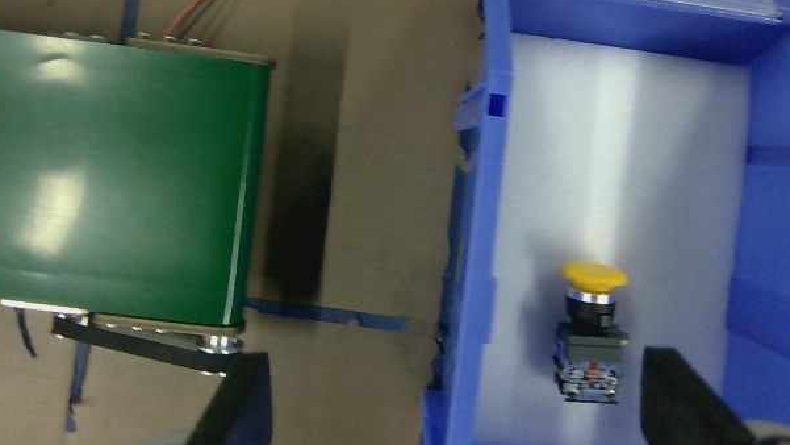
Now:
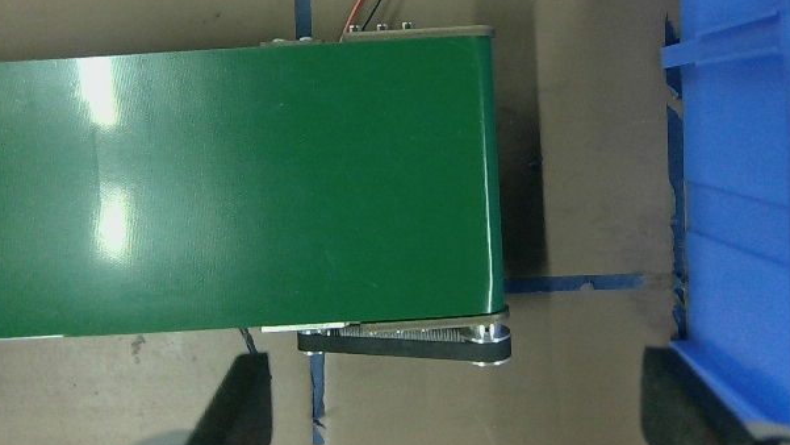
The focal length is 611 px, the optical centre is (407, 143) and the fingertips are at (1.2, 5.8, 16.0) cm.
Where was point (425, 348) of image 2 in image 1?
[159, 349]
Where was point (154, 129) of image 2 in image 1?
out of view
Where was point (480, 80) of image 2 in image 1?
[252, 105]
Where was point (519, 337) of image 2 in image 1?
[281, 360]
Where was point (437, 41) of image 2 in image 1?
[215, 61]
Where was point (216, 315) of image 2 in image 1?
out of view
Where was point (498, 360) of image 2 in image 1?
[222, 371]
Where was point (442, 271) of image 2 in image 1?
[184, 278]
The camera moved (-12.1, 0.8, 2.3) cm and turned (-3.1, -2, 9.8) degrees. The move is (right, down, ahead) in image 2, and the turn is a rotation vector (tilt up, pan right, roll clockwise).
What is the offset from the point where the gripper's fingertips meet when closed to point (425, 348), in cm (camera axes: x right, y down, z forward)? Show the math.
Same point in image 1: (159, 349)
Lens distortion: small
Corrected for the turn = (159, 349) rotated by (3.1, 2, -9.8) degrees = (222, 347)
Disparity in x = 222 - 425 = -203 px
Pixels from centre = 222 - 407 = -185 px
Depth = (focal length * move right - pixels from centre * move ahead) / disparity = (611 * (-12.1) - (-185) * 2.3) / (-203) = (-7393.1 - (-425.5)) / (-203) = -6967.6 / (-203) = 34.3 cm
Right of the camera = (x - centre x) * depth / focal length = (425 - 407) * 34.3 / 611 = 1.0 cm
Down from the camera = (y - centre y) * depth / focal length = (348 - 143) * 34.3 / 611 = 11.5 cm
Offset = (right, down, depth) - fingertips = (1.0, 11.5, 34.3) - (1.2, 5.8, 16.0) = (-0.2, 5.7, 18.3) cm
Between the fingers? no
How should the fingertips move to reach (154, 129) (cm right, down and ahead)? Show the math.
Same point in image 1: out of view, so can't triangulate
Estimated depth ≈ 32.9 cm
Right of the camera = (x - centre x) * depth / focal length = (154 - 407) * 32.9 / 611 = -13.6 cm
Down from the camera = (y - centre y) * depth / focal length = (129 - 143) * 32.9 / 611 = -0.8 cm
Offset = (right, down, depth) - fingertips = (-13.6, -0.8, 32.9) - (1.2, 5.8, 16.0) = (-14.8, -6.6, 16.9) cm
Between the fingers? no
